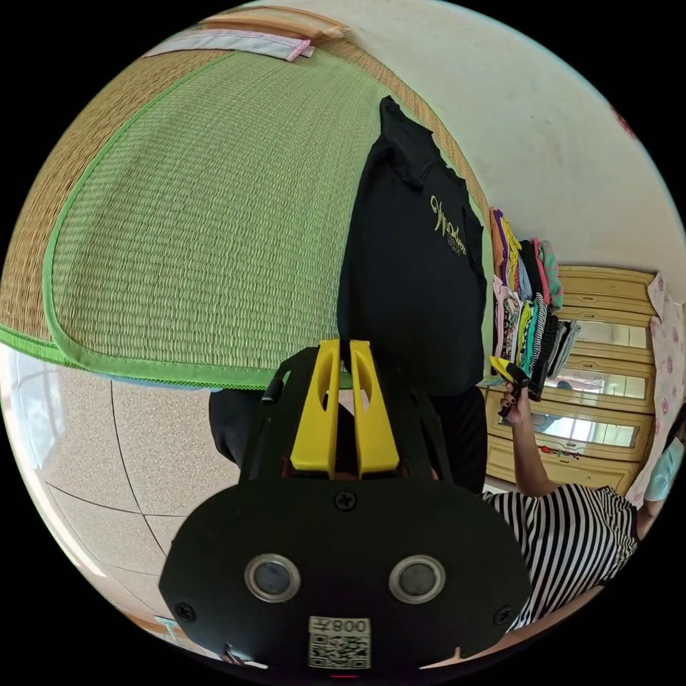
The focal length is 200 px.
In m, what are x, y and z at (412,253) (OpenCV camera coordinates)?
(0.106, -0.147, 0.280)

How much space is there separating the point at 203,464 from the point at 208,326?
0.784 meters

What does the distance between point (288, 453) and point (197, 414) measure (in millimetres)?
725

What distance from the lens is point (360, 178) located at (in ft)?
0.706

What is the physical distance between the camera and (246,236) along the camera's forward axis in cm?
14.4

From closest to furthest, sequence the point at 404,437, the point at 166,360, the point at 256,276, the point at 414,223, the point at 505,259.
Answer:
the point at 404,437
the point at 166,360
the point at 256,276
the point at 414,223
the point at 505,259

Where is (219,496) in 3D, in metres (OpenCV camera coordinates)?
(-0.038, 0.045, 0.044)

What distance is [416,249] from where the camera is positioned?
28.8 centimetres

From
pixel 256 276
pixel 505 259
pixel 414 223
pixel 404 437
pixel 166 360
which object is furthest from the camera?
pixel 505 259

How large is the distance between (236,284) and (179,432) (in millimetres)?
713

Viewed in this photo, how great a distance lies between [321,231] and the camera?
7.50 inches

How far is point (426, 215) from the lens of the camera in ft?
1.019

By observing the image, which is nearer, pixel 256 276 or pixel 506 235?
pixel 256 276

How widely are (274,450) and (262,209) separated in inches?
7.50

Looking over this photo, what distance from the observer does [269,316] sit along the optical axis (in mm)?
162

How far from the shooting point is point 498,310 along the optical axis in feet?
2.504

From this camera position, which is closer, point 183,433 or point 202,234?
point 202,234

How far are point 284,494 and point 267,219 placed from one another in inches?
7.81

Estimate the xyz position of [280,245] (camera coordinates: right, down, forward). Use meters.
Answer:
(-0.058, -0.094, 0.164)

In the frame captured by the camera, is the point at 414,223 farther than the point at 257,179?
Yes

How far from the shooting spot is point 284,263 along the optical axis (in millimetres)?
168

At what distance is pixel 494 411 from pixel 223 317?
6.150 feet

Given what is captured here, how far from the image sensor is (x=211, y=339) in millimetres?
133
